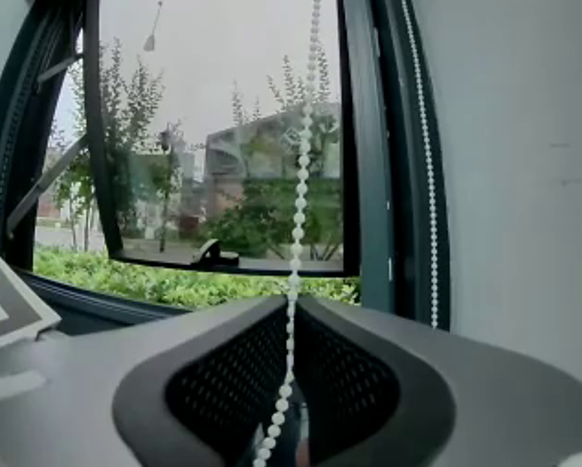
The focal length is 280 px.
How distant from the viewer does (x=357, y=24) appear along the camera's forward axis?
0.940 feet

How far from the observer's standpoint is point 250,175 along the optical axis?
0.60m

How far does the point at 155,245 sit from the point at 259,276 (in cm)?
28.9

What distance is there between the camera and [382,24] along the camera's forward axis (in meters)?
0.27

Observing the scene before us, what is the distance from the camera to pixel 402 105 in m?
0.25

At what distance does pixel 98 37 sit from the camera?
19.75 inches

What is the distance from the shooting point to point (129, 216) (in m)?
0.69

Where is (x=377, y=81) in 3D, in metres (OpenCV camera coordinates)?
(0.104, -0.176, 0.287)

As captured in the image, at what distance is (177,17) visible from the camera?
1.563 ft

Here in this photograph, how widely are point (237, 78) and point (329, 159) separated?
26.2cm

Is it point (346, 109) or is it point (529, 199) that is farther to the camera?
point (346, 109)

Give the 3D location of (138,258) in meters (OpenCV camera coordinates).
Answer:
(-0.412, 0.080, 0.718)

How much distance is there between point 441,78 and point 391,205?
0.14 meters

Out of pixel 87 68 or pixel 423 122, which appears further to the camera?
pixel 87 68

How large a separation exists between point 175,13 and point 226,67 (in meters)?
0.19

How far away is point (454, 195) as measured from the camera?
229mm

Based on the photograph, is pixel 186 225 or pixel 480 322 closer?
pixel 480 322

